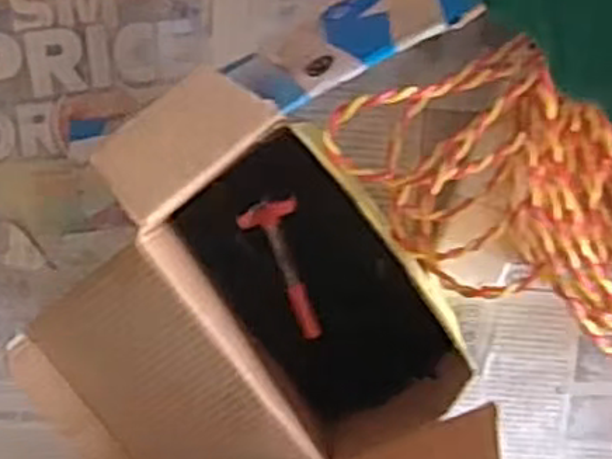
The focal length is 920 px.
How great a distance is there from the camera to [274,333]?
491 millimetres

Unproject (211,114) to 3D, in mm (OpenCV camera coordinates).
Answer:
(-42, -52, 422)

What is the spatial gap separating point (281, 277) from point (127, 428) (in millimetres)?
108

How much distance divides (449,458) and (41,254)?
0.257 m

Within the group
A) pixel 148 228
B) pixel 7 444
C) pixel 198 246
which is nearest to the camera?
pixel 148 228

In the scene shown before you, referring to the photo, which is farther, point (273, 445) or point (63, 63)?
point (63, 63)

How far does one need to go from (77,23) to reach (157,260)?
0.525ft

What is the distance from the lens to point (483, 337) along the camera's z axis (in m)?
0.526

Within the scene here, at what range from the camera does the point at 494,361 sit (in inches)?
20.68

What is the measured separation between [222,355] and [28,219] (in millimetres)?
164

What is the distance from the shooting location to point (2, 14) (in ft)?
1.701

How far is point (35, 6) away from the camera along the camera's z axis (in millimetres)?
517

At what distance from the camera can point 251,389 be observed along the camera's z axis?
1.440ft

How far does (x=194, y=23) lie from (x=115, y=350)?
184mm

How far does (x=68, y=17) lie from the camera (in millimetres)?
518

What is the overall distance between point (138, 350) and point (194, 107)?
120 mm

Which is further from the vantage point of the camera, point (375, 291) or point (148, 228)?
point (375, 291)

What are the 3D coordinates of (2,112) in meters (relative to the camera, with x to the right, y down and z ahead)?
(-0.168, -0.064, 0.527)

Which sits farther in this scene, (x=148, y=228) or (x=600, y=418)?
(x=600, y=418)

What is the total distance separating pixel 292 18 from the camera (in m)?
0.510

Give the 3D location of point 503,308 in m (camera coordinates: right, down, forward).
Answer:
(0.113, 0.045, 0.522)

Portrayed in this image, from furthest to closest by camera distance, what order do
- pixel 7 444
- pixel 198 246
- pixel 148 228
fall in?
pixel 7 444 > pixel 198 246 > pixel 148 228

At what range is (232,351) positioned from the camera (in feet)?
1.455
